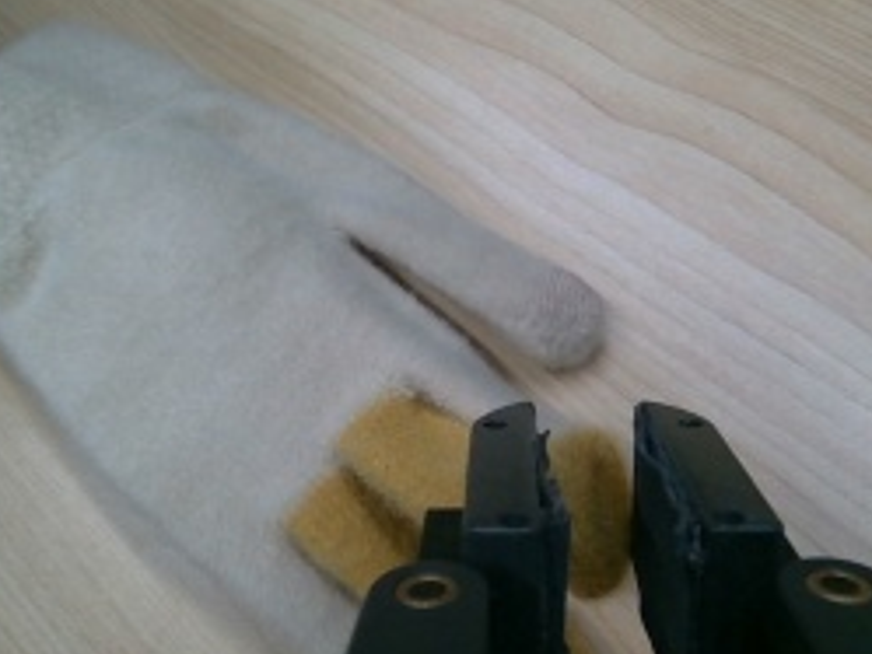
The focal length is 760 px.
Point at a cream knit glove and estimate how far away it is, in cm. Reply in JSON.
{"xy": [162, 229], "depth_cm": 16.2}
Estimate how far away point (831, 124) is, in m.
0.182
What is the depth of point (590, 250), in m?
0.179
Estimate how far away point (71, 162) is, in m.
0.167
